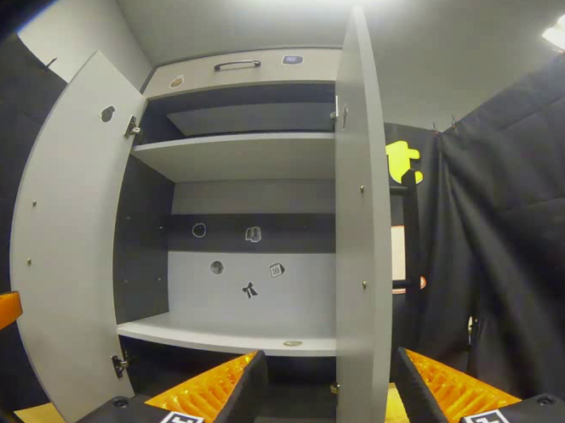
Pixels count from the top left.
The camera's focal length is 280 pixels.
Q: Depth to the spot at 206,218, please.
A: 79.4cm
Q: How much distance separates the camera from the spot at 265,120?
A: 75.7cm
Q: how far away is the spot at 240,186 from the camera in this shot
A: 81.2cm
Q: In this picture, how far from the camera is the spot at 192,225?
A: 79.1cm
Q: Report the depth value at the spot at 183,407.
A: 7.7cm
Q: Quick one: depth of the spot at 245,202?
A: 79.8cm
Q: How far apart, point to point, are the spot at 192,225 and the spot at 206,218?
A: 4.9cm
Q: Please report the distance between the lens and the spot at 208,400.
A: 8.6cm
